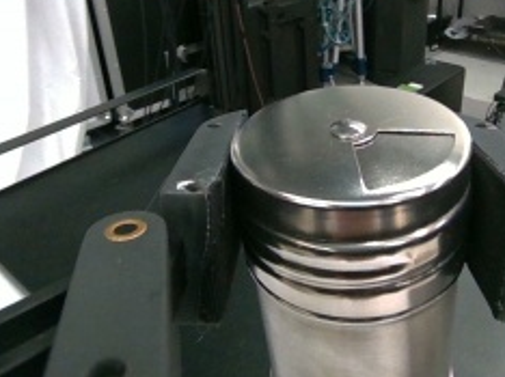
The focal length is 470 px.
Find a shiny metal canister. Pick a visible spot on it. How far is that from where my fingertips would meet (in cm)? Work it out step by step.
Where the fingertips would meet: at (336, 148), depth ≈ 11.2 cm
Shiny metal canister: at (352, 154), depth ≈ 8.0 cm
Ahead = object depth - fingertip depth = 8.0 - 11.2 = -3.2 cm
Right of the fingertips ≈ 0.0 cm
Down from the fingertips ≈ -0.1 cm
Distance = √(ahead² + right² + down²) = √((-3.2)² + 0.0² + (-0.1)²) = 3.2 cm
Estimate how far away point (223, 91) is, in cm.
145.9
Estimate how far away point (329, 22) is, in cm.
225.5
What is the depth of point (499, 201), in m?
0.077
